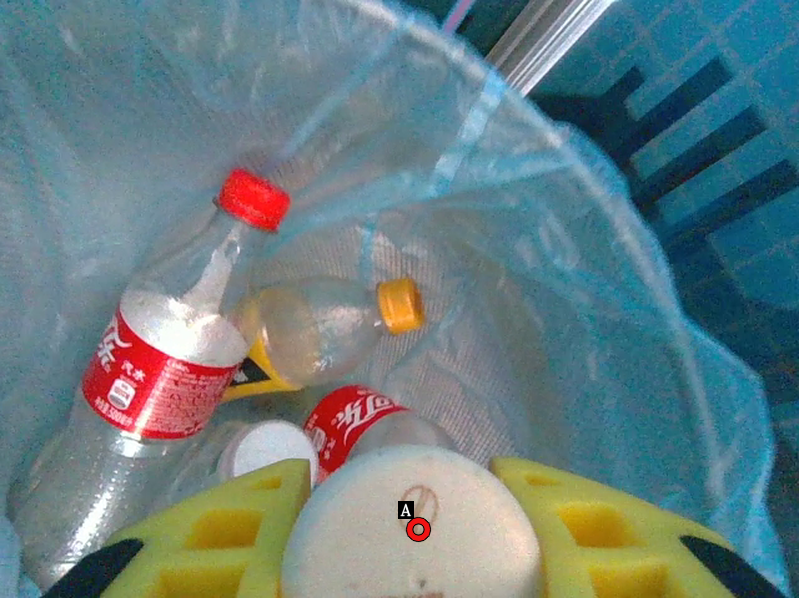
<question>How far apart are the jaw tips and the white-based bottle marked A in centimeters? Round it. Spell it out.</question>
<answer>three centimetres</answer>
